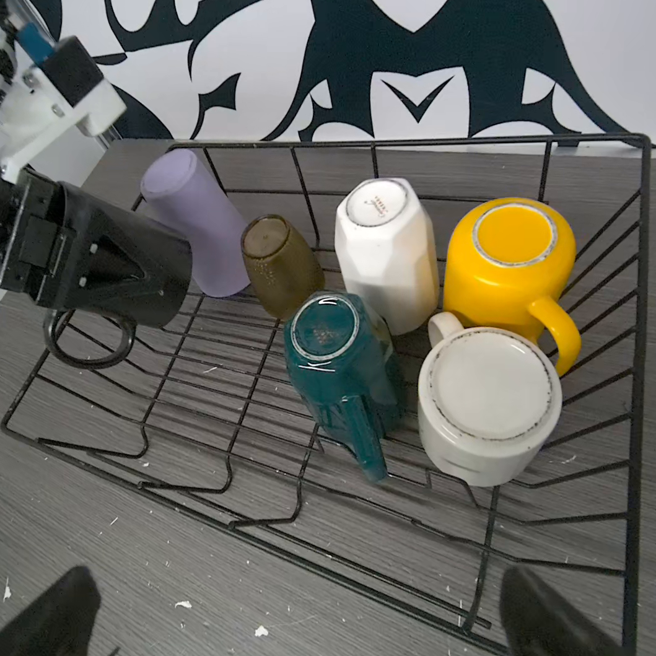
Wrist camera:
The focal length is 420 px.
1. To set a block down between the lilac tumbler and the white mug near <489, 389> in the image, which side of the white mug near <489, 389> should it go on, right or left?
left
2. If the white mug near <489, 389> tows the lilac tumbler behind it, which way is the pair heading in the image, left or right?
right
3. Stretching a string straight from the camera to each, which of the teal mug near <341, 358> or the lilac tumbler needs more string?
the lilac tumbler
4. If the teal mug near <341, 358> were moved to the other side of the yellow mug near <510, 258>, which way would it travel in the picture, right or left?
right
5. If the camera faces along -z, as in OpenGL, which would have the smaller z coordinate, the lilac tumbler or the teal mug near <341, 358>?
the lilac tumbler
